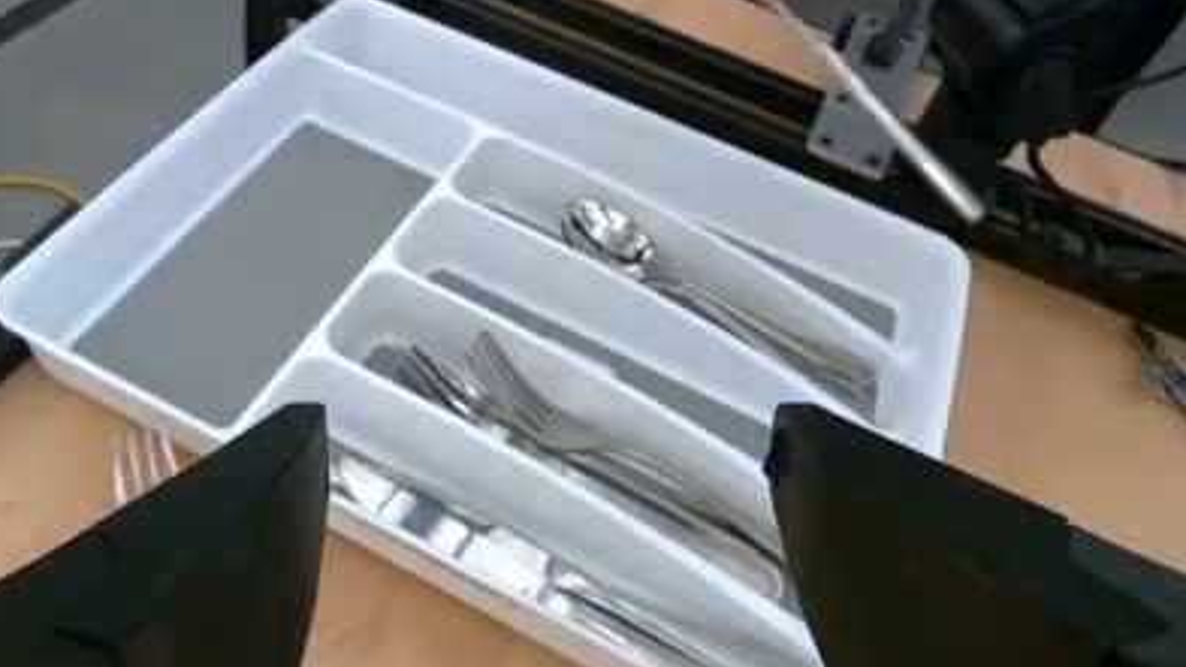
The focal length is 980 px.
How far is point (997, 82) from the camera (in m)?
0.523
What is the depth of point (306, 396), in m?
0.416
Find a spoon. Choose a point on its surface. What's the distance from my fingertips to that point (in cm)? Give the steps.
Where the fingertips would meet: at (562, 452), depth ≈ 11.0 cm
Spoon: at (602, 230), depth ≈ 53.6 cm
Forward = object depth - fingertip depth = 53.6 - 11.0 = 42.6 cm
Right of the fingertips ≈ 6.1 cm
Down from the fingertips ≈ -4.6 cm
Distance = sqrt(forward^2 + right^2 + down^2) = sqrt(42.6^2 + 6.1^2 + (-4.6)^2) = 43.3 cm
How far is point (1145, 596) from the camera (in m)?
0.064
